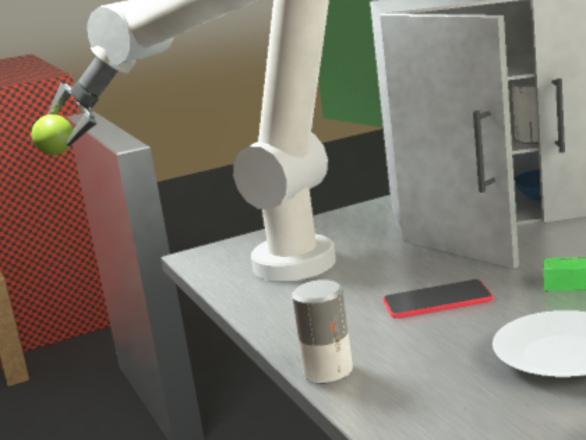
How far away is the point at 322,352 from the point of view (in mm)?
1217

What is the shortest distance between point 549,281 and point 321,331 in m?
0.401

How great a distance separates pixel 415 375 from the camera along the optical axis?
4.014ft

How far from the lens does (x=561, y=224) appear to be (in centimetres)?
166.0

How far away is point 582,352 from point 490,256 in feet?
1.129

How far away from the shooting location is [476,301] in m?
1.394

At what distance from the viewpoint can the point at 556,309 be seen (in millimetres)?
1343

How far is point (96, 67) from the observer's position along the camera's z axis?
1.825 metres

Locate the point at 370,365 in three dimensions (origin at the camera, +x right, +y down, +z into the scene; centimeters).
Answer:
(10.4, 19.5, 126.6)

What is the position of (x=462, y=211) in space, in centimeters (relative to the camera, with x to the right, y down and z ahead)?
(28.0, -1.4, 154.3)

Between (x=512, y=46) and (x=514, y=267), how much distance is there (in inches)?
19.84

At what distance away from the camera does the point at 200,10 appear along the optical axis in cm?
159.6

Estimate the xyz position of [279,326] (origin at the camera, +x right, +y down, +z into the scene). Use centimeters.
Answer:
(-1.9, 15.9, 142.3)

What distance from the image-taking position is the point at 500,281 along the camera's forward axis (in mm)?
1463

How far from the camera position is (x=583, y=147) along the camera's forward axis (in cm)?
162.9
